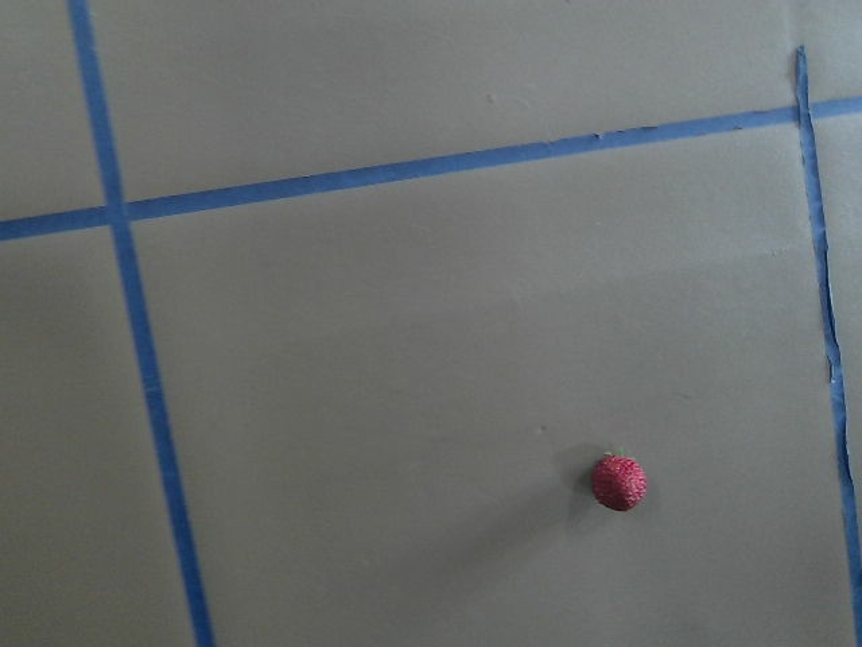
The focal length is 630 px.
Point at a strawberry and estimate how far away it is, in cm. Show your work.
Pixel: (617, 475)
Opposite edges: (618, 454), (618, 510)
Size in pixels = 510 - 454 = 56 px
True size ≈ 3.0 cm
Distance from the camera = focal length × true size / size in pixels = 630 × 3.0 / 56 = 33.8 cm
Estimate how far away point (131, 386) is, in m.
0.328
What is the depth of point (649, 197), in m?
0.367
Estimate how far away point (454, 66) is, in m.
0.346
